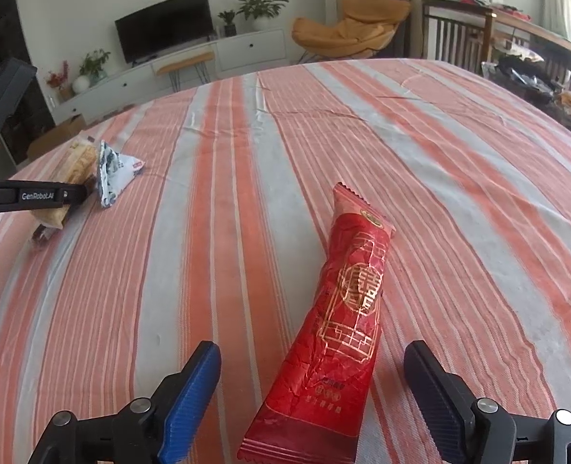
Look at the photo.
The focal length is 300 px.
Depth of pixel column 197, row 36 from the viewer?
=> Estimated at 217.7 centimeters.
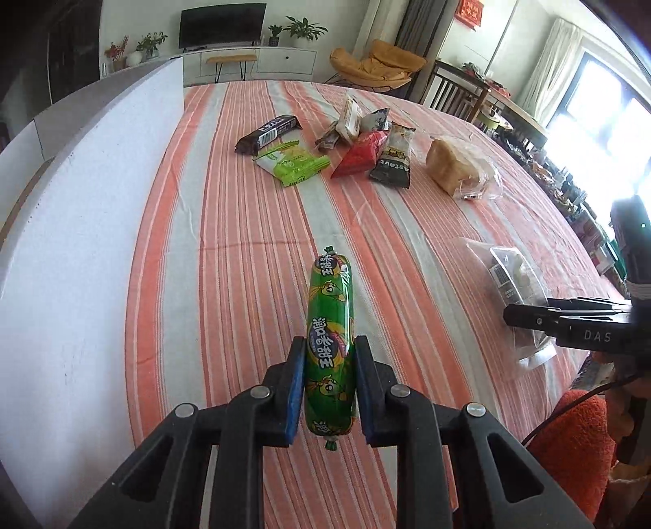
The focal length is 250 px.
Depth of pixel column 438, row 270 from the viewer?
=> Estimated at 19.5 centimeters.
